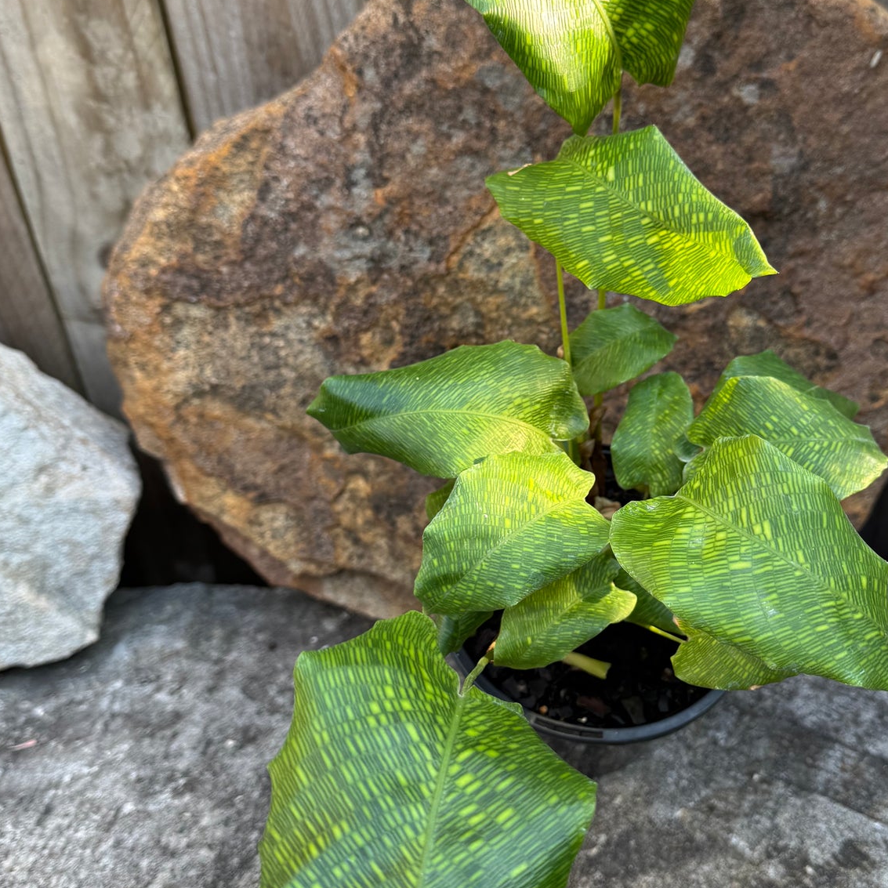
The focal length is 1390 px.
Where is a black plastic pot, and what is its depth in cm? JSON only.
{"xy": [598, 733], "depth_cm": 65.6}
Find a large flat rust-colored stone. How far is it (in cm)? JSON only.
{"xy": [447, 271], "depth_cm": 71.0}
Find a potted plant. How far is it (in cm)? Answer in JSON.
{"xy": [534, 507], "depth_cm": 52.7}
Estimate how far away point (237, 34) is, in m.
0.744
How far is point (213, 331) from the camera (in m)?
0.727
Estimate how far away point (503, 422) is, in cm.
57.3
